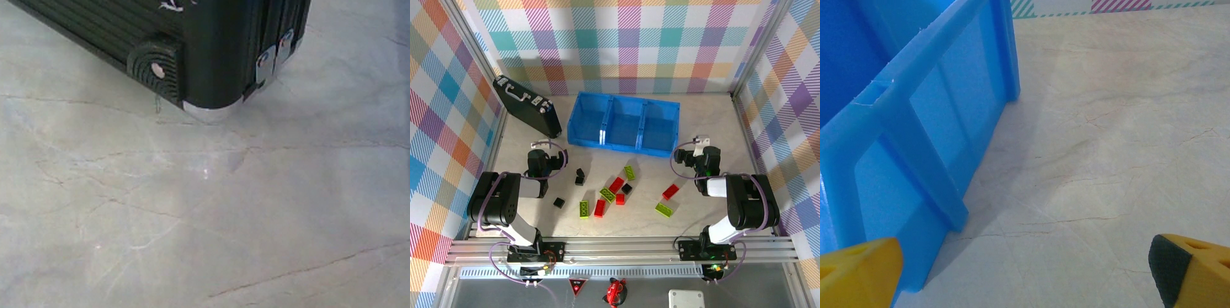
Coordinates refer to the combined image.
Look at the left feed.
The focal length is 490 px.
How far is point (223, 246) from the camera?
0.522ft

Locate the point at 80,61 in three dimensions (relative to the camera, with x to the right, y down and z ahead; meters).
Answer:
(-0.053, -0.040, 0.210)

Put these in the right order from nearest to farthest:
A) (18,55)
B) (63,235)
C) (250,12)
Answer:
(250,12), (63,235), (18,55)

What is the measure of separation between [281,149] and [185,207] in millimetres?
44

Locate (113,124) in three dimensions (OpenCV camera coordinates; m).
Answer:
(-0.035, -0.011, 0.189)

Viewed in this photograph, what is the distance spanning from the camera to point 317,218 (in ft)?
0.54

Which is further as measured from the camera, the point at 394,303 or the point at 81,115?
the point at 81,115

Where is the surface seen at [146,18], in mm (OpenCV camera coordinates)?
(-18, -43, 152)

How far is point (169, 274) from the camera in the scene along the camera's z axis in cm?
15.3

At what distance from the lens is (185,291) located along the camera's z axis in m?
0.15

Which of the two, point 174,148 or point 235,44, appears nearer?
point 235,44

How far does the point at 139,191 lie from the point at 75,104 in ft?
0.16

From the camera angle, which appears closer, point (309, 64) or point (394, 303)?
point (394, 303)

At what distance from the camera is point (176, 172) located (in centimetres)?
17.6

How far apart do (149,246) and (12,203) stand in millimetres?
50

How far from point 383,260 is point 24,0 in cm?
17.1

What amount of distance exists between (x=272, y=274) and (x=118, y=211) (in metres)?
0.06

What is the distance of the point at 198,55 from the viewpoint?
0.15m

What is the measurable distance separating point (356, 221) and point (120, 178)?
0.08 meters

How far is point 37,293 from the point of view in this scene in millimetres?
149

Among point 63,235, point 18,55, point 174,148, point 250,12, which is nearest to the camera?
point 250,12

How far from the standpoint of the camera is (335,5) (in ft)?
0.78

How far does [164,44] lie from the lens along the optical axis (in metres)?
0.15
